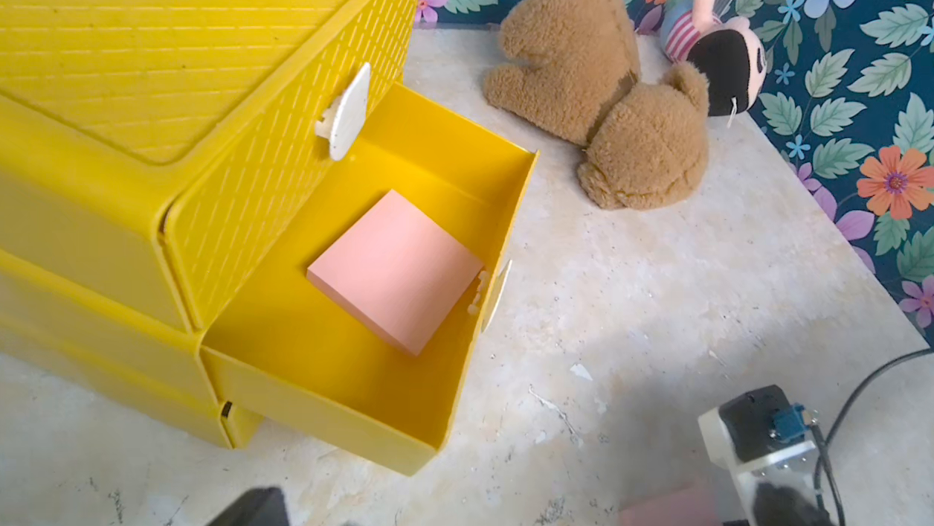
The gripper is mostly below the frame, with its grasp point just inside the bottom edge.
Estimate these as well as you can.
> Estimate the sideways and vertical offset of the yellow drawer at 117,5 from the gripper's line of sight. No need to be exact. Answer in a sentence.
Move 5 inches to the left and 3 inches up to align with the yellow drawer at 117,5.
> How far forward until the jaws are level with the pink sticky note at 395,271? No need to be exact. Tell me briefly.
8 inches forward.
> quick check: the brown teddy bear left or right of the tool tip
Tell me briefly.
My answer: right.
> Must the end effector translate rightward to align with the pink sticky note at 395,271?
no
